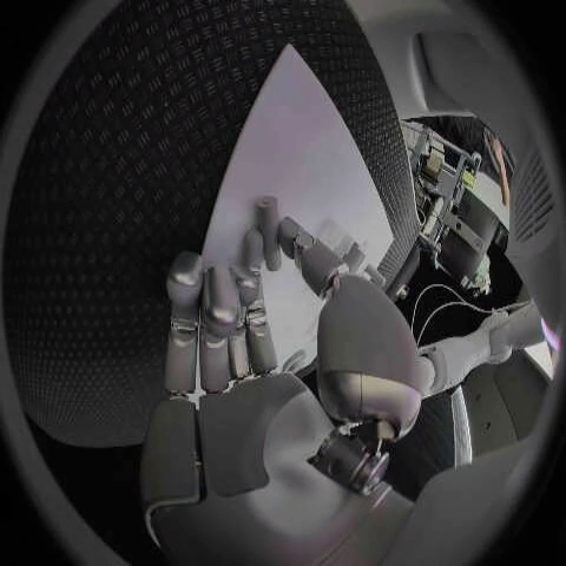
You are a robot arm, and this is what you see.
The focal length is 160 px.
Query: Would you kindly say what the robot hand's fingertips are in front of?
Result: The fingertips are in front of a pale, pointed panel.
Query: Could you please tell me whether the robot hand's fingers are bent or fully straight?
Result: The fingers are bent.
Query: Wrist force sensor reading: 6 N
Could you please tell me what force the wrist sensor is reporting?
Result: 6 N
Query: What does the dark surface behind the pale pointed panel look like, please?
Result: Dark, textured and patterned
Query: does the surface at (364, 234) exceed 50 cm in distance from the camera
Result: No.
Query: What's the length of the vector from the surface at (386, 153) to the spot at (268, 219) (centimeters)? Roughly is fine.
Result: 19 cm.
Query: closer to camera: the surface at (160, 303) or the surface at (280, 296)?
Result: The surface at (160, 303).
